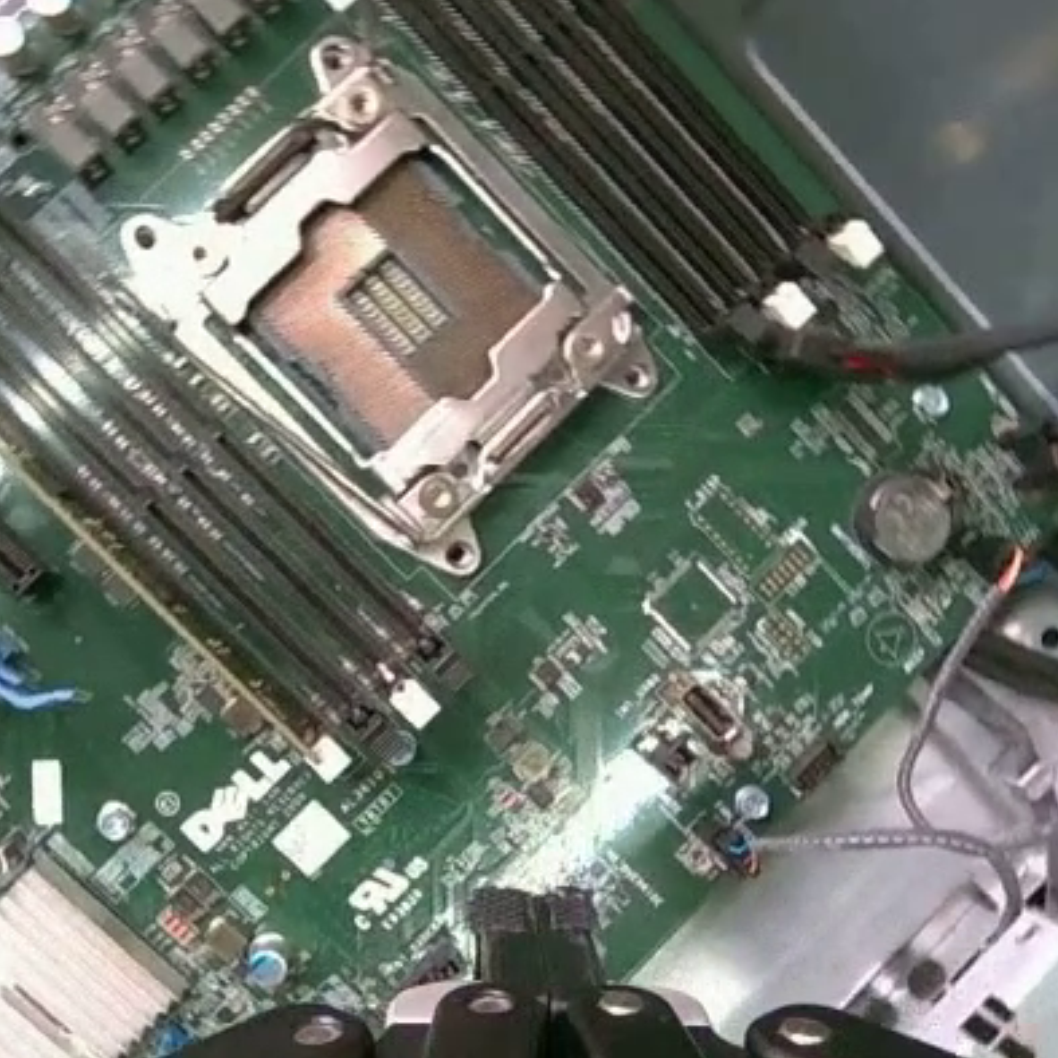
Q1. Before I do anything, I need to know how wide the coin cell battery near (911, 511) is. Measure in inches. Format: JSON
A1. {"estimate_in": 1}

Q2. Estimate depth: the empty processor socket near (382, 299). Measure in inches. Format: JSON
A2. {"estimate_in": 9}

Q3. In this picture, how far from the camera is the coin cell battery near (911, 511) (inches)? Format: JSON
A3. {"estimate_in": 9}

